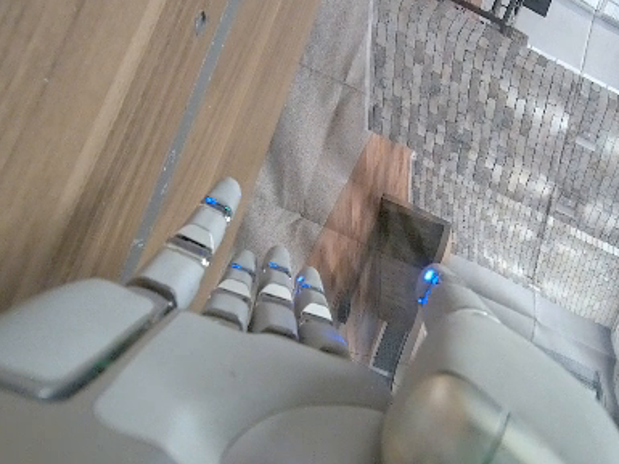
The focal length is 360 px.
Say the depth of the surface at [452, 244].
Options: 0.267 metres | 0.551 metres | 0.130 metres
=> 0.551 metres
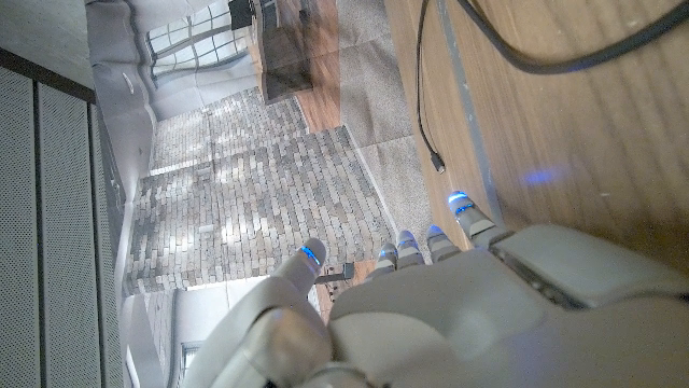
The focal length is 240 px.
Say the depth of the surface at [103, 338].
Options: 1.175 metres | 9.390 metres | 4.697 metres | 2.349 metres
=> 1.175 metres
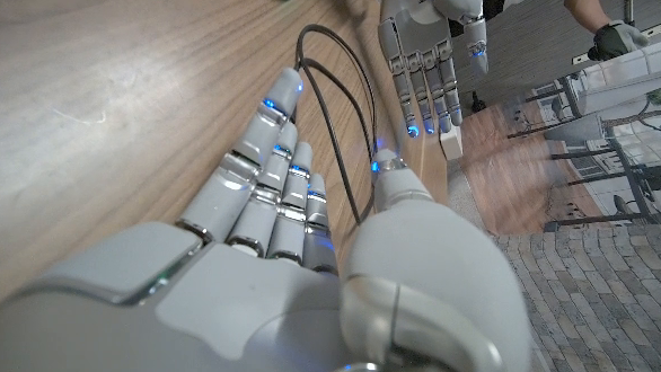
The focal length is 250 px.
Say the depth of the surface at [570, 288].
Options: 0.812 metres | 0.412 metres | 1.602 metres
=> 0.412 metres
